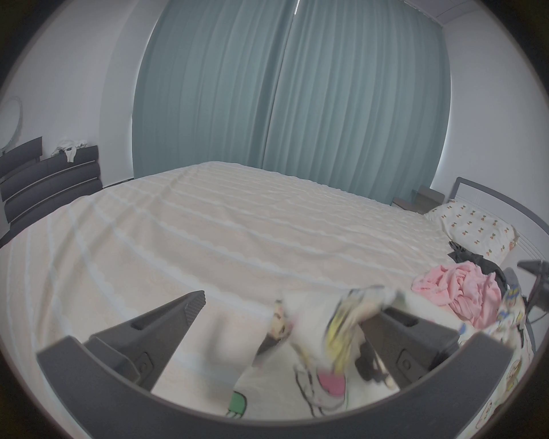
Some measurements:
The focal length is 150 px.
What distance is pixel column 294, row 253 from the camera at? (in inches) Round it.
I'd say 10in.
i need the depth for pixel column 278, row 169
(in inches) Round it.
47in, roughly.
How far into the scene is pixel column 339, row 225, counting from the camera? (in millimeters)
Close to 407mm.
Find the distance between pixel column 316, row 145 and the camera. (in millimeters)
Estimated at 1067mm.
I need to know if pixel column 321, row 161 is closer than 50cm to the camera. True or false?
false
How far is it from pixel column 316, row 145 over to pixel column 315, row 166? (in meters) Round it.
Best guess: 0.17m.
